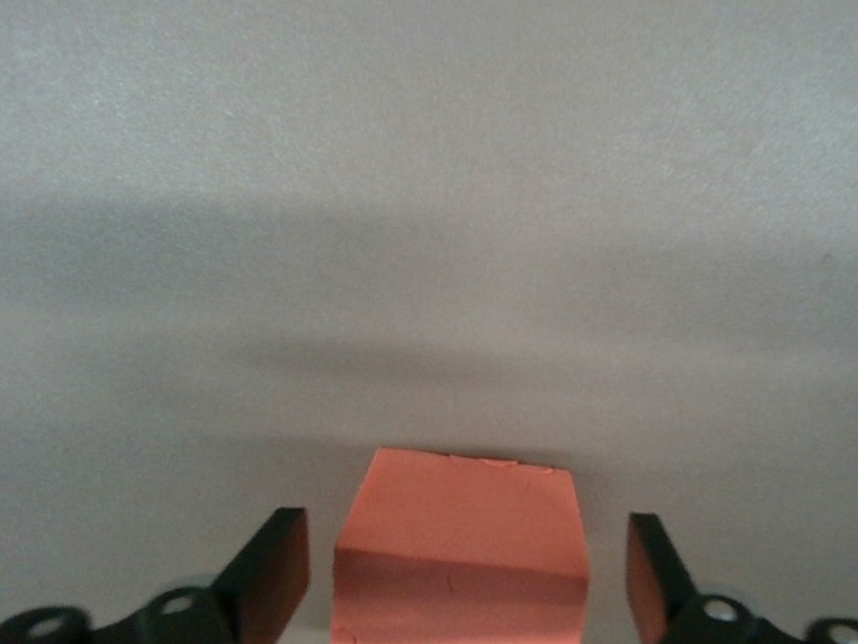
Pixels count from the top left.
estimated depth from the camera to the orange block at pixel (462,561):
14 cm
